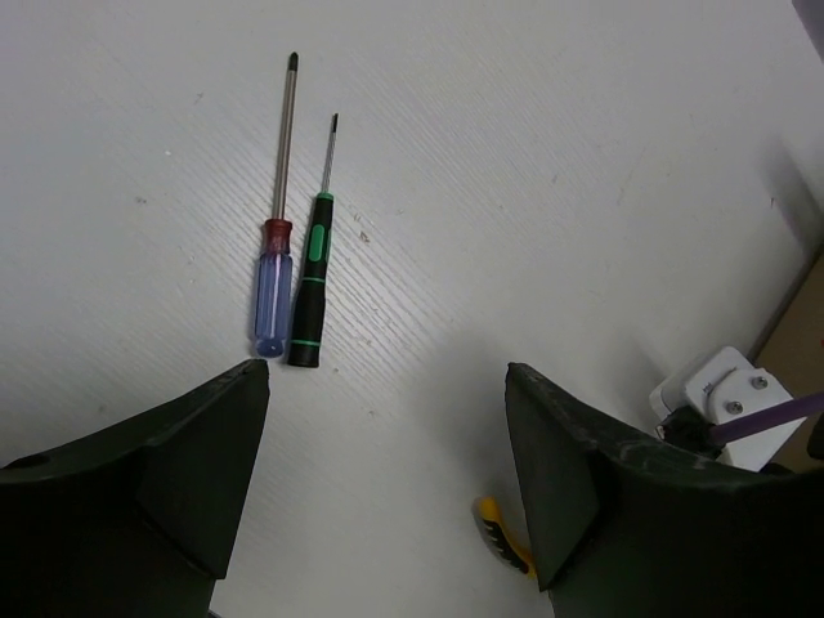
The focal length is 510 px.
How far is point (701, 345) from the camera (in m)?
0.422
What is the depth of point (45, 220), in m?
0.237
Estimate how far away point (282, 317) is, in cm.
27.1
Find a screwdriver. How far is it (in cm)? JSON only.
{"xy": [276, 260], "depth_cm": 26.8}
